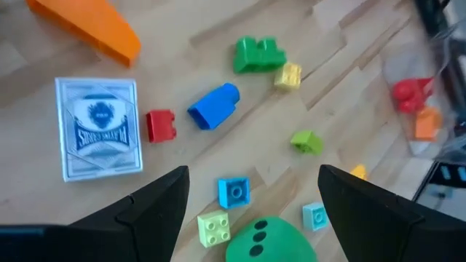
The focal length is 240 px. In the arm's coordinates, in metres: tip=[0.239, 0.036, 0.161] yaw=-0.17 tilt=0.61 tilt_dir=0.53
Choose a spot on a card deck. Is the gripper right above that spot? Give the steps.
Card deck: at (98, 126)
Spot straight below the gripper: (170, 155)
Error right in the image ≈ -0.071 m
Error up in the image ≈ 0.029 m
Image right, in the arm's axes = (cos(yaw), sin(yaw)) = (cos(-0.17), sin(-0.17)) = (0.986, -0.169)
Image up, in the arm's axes = (-sin(yaw), cos(yaw)) = (0.169, 0.986)
Move = error right × image right + error up × image up = -0.071 × (0.986, -0.169) + 0.029 × (0.169, 0.986) = (-0.065, 0.041) m
Goal = tip + move = (0.239, 0.036) + (-0.065, 0.041) = (0.174, 0.077) m
Distance to move = √((-0.065)² + 0.041²) = 0.077 m
Lined up (within 0.02 m)? 0.077 ≥ 0.02, so no
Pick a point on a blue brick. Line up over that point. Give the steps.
Blue brick: at (215, 106)
Spot straight below the gripper: (170, 155)
Error right in the image ≈ 0.042 m
Error up in the image ≈ 0.053 m
Image right, in the arm's axes = (cos(yaw), sin(yaw)) = (cos(-0.17), sin(-0.17)) = (0.986, -0.169)
Image up, in the arm's axes = (-sin(yaw), cos(yaw)) = (0.169, 0.986)
Move = error right × image right + error up × image up = 0.042 × (0.986, -0.169) + 0.053 × (0.169, 0.986) = (0.050, 0.045) m
Goal = tip + move = (0.239, 0.036) + (0.050, 0.045) = (0.289, 0.081) m
Distance to move = √(0.050² + 0.045²) = 0.067 m
Lined up to begin with (within 0.02 m)? 0.067 ≥ 0.02, so no
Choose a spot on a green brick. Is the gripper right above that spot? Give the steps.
Green brick: at (256, 54)
Spot straight below the gripper: (170, 155)
Error right in the image ≈ 0.097 m
Error up in the image ≈ 0.121 m
Image right, in the arm's axes = (cos(yaw), sin(yaw)) = (cos(-0.17), sin(-0.17)) = (0.986, -0.169)
Image up, in the arm's axes = (-sin(yaw), cos(yaw)) = (0.169, 0.986)
Move = error right × image right + error up × image up = 0.097 × (0.986, -0.169) + 0.121 × (0.169, 0.986) = (0.116, 0.103) m
Goal = tip + move = (0.239, 0.036) + (0.116, 0.103) = (0.355, 0.139) m
Distance to move = √(0.116² + 0.103²) = 0.155 m
Lined up (within 0.02 m)? 0.155 ≥ 0.02, so no
